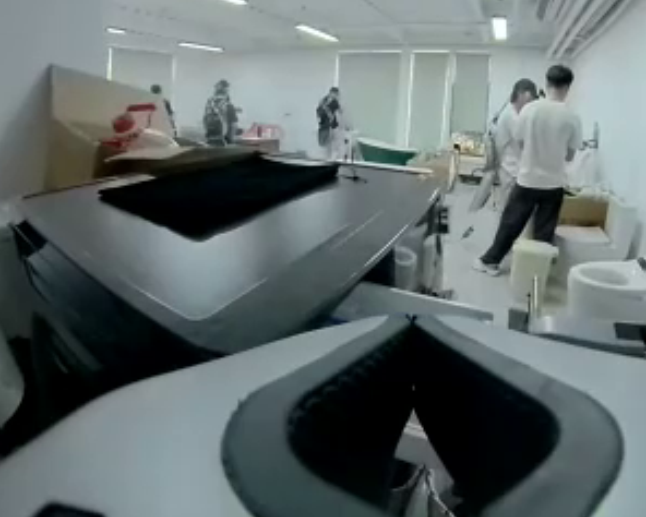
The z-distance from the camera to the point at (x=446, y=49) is 380 cm.
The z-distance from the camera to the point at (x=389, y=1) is 354 cm.
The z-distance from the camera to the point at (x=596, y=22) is 232 cm.
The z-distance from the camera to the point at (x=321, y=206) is 47 cm.
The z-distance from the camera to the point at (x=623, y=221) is 188 cm.
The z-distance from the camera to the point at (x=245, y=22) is 422 cm.
